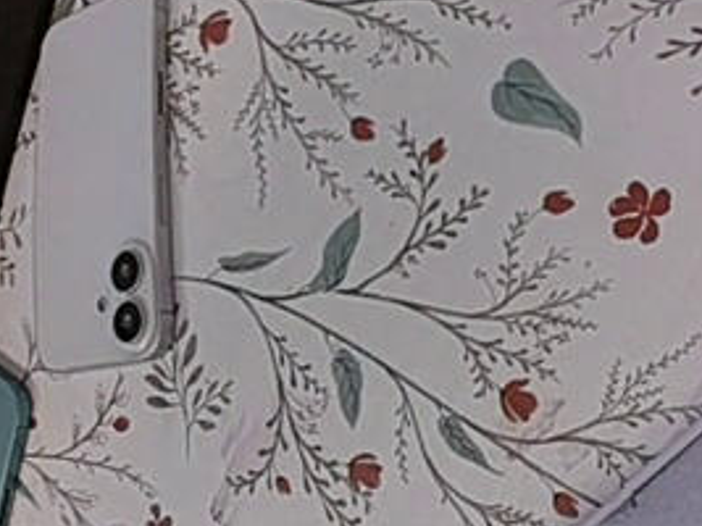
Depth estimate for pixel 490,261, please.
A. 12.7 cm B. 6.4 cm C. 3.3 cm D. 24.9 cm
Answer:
D.
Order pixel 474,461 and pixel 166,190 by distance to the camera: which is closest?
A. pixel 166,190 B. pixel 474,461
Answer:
B.
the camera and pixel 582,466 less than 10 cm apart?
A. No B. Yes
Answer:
A.
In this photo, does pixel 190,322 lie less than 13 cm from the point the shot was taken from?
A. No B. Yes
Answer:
A.
